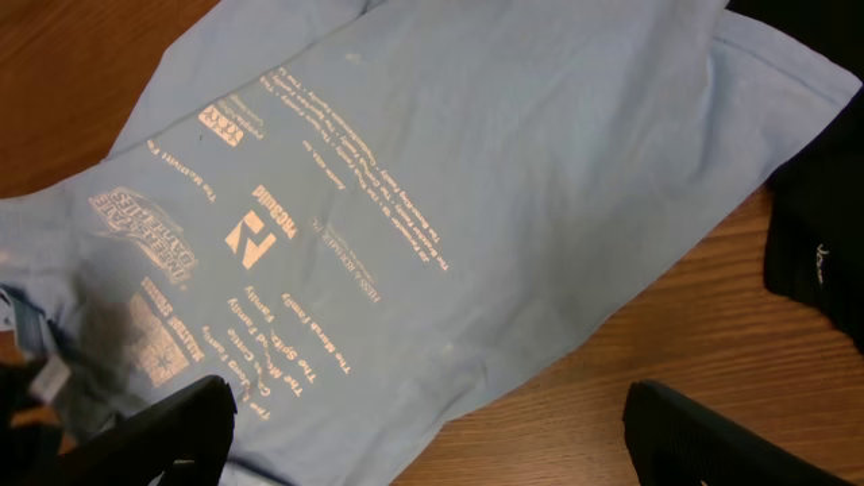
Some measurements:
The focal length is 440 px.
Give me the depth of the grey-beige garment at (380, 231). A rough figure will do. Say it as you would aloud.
thirty-five centimetres
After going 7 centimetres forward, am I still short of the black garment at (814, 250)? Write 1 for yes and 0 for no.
1
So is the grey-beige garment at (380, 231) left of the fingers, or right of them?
left
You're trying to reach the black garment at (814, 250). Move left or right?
right
